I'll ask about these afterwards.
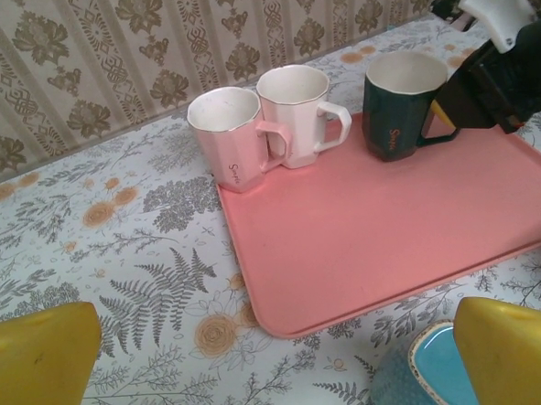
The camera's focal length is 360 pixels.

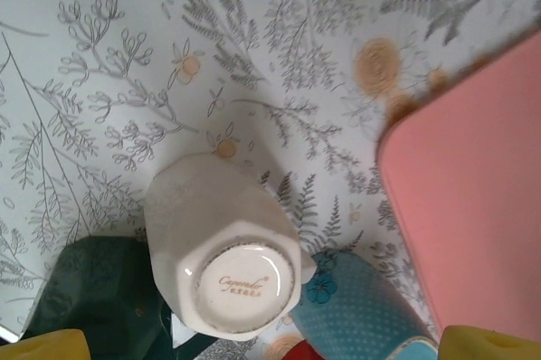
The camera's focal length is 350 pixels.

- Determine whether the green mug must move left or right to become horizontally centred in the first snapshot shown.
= left
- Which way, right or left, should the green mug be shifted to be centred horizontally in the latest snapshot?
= right
